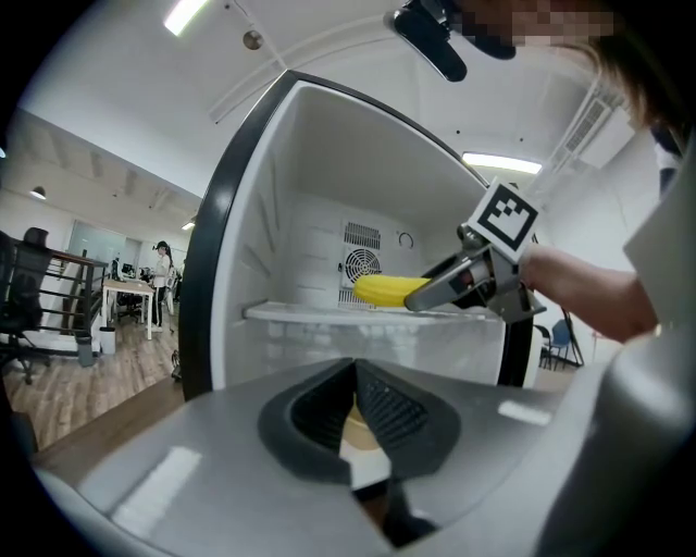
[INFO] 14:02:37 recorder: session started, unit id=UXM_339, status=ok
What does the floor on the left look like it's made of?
Wood planks
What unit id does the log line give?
UXM_339
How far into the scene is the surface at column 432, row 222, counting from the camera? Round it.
15 in.
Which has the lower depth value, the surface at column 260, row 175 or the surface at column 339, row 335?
The surface at column 260, row 175.
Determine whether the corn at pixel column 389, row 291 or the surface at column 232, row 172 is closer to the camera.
The surface at column 232, row 172.
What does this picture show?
A wide-angle view from a gripper shows a hand-held metal gripper with a square marker holding a yellow object inside a small fridge, in a bright office-like room.
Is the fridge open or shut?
Open
